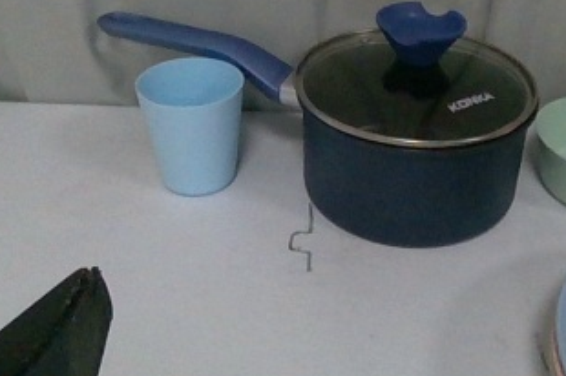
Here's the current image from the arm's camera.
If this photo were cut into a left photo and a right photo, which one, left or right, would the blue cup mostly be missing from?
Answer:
right
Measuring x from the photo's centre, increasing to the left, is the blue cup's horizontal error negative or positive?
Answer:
positive
